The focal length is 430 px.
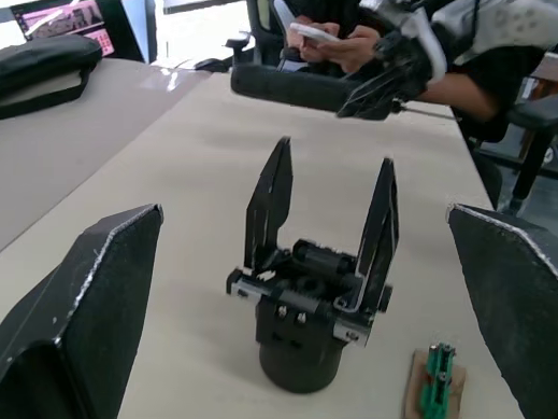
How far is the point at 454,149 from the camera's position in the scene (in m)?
0.516

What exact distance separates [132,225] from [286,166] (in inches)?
4.72

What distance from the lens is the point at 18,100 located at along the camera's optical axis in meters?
0.534

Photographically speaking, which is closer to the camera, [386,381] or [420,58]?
[386,381]

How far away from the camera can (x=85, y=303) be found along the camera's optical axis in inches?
2.52

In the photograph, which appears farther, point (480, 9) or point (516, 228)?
point (480, 9)

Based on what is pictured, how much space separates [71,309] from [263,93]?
388 millimetres

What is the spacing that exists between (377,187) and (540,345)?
11.3 cm

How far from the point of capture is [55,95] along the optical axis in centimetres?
53.7

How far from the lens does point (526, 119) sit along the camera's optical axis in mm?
824

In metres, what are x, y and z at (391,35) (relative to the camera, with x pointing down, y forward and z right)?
(-0.169, 0.405, 0.109)

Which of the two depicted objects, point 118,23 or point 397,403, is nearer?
point 397,403

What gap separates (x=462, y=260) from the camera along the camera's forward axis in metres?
0.097

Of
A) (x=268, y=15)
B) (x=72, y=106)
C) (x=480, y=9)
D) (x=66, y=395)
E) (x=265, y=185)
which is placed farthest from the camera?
(x=268, y=15)

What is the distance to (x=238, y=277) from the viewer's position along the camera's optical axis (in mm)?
220

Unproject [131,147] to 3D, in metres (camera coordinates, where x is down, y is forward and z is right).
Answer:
(-0.070, 0.467, -0.164)

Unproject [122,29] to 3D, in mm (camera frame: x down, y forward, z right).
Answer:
(-466, 1073, -408)

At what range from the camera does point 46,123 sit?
500 mm

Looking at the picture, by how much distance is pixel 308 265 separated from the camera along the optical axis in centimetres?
22.9

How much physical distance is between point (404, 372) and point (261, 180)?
5.95 inches

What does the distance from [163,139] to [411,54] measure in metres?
0.283

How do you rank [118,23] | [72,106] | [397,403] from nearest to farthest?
1. [397,403]
2. [72,106]
3. [118,23]
